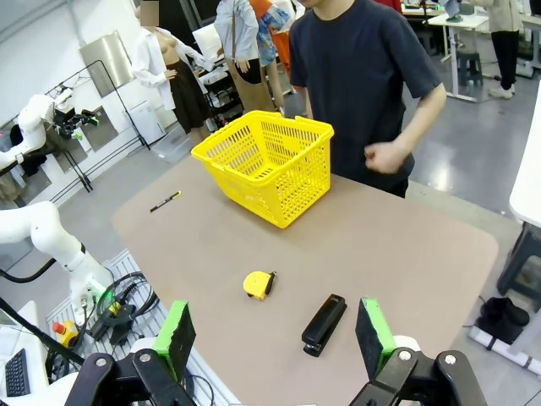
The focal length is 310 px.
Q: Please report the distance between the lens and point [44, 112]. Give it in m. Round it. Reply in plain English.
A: The camera is 0.8 m from point [44, 112].
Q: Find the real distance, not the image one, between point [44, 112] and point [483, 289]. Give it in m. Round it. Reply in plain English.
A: Roughly 2.2 m in a straight line.
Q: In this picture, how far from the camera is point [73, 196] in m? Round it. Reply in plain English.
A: 3.9 m from the camera.
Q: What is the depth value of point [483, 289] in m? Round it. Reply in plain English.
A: Depth: 1.3 m.
